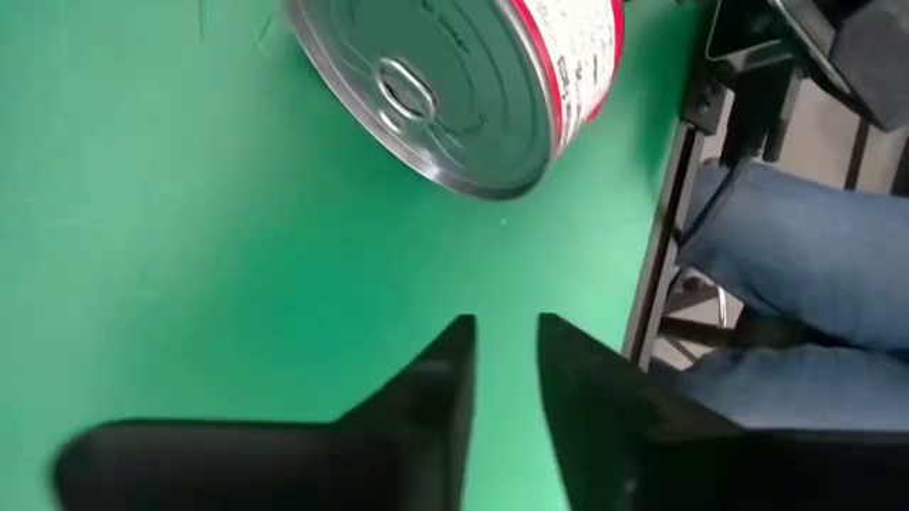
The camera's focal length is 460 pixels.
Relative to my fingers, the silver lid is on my left.
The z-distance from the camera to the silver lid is 9.8 centimeters.
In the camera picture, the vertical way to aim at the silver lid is up.
